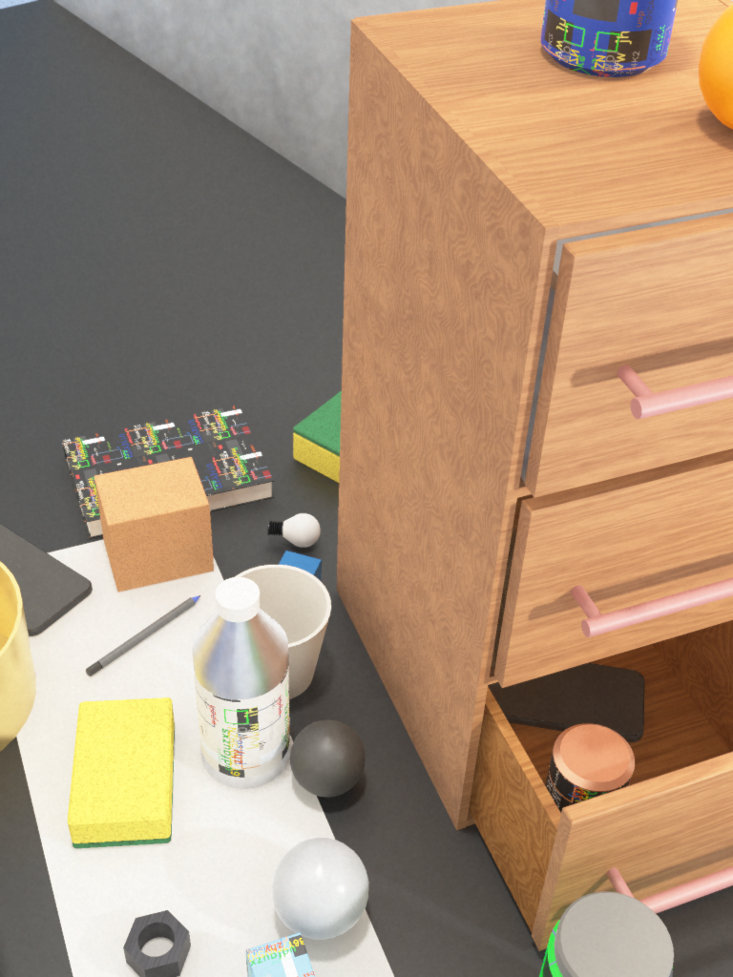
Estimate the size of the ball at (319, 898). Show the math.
Physical span ≈ 6.5 cm
Opposite edges: (319, 838), (319, 939)
Span in the image = 939 - 838 = 101 px
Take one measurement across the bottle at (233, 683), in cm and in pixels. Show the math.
Physical span ≈ 6.7 cm
Opposite edges: (195, 685), (289, 681)
Span in the image = √((289 - 195)² + (685 - 681)²) = 94 px
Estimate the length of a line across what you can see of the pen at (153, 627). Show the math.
Physical span ≈ 12.0 cm
Opposite edges: (87, 673), (200, 595)
Span in the image = √((200 - 87)² + (673 - 595)²) = 137 px
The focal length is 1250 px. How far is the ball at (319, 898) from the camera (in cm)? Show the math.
Distance from the camera = focal length · physical span / span in the image = 1250 · 6.5 / 101 = 80.4 cm
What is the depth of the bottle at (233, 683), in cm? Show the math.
Distance from the camera = focal length · physical span / span in the image = 1250 · 6.7 / 94 = 89.1 cm
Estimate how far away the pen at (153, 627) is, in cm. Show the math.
Distance from the camera = focal length · physical span / span in the image = 1250 · 12.0 / 137 = 109.5 cm
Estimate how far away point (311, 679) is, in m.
1.02
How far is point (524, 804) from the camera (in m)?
0.82
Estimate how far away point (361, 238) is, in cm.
83.5
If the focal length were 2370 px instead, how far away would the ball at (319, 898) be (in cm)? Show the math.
Distance from the camera = focal length · physical span / span in the image = 2370 · 6.5 / 101 = 152.5 cm
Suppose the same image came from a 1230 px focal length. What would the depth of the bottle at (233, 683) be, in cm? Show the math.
Distance from the camera = focal length · physical span / span in the image = 1230 · 6.7 / 94 = 87.7 cm
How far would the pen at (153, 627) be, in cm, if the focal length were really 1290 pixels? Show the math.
Distance from the camera = focal length · physical span / span in the image = 1290 · 12.0 / 137 = 113.0 cm
